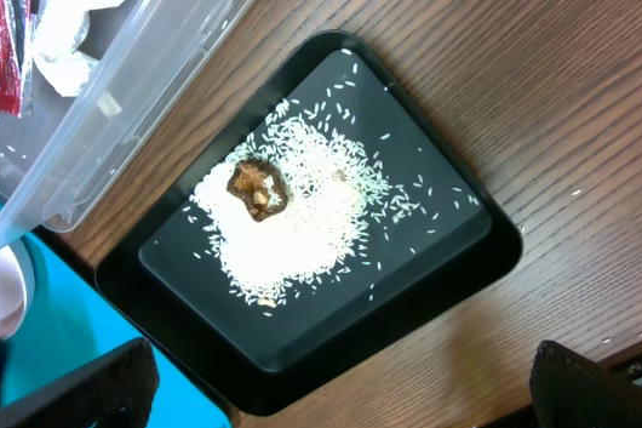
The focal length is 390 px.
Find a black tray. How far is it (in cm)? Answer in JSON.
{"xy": [443, 257], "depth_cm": 29.4}
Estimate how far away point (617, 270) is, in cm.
28.3
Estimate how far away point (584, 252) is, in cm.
28.1
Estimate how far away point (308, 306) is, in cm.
32.8
